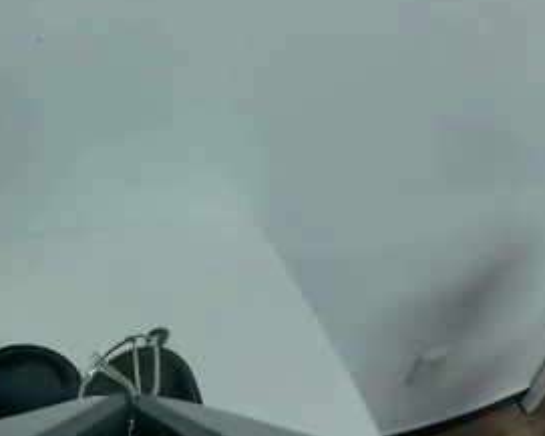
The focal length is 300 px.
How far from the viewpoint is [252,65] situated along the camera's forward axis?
1.115 ft

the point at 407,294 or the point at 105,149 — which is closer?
the point at 105,149

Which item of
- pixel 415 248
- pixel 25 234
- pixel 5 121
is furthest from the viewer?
pixel 415 248

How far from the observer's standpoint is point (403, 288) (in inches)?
20.87

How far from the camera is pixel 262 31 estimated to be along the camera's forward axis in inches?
12.96

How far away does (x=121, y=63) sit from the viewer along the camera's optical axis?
0.293m

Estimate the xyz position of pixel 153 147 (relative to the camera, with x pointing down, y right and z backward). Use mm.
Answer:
(-87, -133, -339)

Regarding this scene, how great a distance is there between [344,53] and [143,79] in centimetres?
23.5

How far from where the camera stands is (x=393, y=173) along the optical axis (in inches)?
17.34

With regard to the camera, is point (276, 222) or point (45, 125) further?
point (276, 222)

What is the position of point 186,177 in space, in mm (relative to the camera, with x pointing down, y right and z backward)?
(-51, -102, -365)

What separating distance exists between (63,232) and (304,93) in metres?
0.358

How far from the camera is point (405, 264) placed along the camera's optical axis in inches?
20.02

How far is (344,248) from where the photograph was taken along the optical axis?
0.467 meters

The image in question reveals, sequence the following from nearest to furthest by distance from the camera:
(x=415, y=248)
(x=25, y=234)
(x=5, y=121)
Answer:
1. (x=5, y=121)
2. (x=25, y=234)
3. (x=415, y=248)

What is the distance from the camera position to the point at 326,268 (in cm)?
47.7

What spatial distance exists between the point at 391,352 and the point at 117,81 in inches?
24.39

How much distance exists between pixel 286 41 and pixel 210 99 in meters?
0.109

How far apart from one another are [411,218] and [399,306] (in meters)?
0.164

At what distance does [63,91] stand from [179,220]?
215 mm

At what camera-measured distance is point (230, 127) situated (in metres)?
0.358

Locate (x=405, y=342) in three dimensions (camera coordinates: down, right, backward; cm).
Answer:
(21.8, 25.7, -56.6)

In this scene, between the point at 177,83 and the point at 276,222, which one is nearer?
the point at 177,83
